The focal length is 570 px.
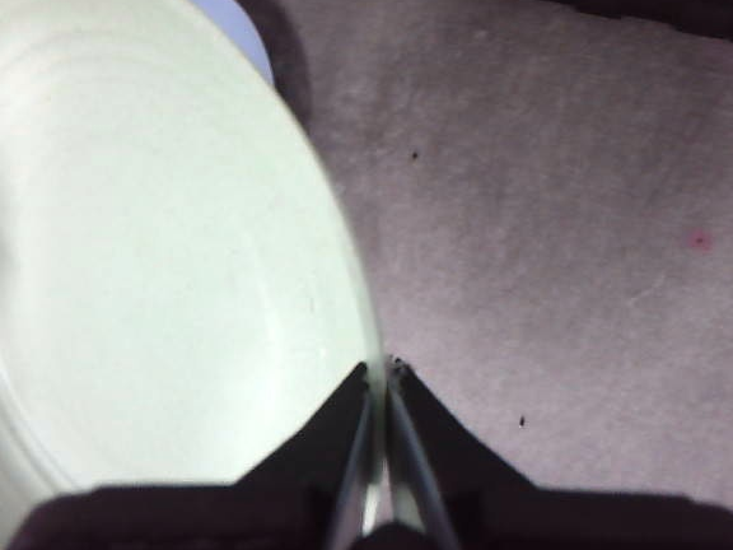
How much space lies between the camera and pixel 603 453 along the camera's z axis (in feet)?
1.01

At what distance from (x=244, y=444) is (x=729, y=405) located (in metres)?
0.24

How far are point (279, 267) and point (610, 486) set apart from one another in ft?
0.81

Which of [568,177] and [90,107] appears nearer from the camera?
[90,107]

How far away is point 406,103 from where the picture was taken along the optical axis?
0.34 metres

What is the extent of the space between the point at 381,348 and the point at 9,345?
13.8cm

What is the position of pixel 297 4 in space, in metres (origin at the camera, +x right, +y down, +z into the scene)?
(-0.045, -0.176, 0.373)

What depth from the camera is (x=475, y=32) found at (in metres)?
0.33

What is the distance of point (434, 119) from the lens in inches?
13.30

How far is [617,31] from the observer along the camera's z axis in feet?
0.97

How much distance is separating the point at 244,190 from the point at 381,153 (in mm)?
216

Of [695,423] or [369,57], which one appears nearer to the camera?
[695,423]

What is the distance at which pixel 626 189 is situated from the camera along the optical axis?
0.973 feet

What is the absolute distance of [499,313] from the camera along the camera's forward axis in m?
0.33

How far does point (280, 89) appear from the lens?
1.249 feet

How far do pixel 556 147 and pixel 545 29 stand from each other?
6.4cm

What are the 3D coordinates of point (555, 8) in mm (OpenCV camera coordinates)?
(103, -145, 307)

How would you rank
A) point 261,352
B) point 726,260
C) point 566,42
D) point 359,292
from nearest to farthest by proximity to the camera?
1. point 359,292
2. point 261,352
3. point 726,260
4. point 566,42

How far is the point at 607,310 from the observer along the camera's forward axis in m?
0.30

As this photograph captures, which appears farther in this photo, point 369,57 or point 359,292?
point 369,57

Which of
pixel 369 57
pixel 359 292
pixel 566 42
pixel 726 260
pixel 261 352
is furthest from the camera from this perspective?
pixel 369 57

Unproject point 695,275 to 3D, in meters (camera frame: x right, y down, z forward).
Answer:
(0.166, 0.000, 0.285)
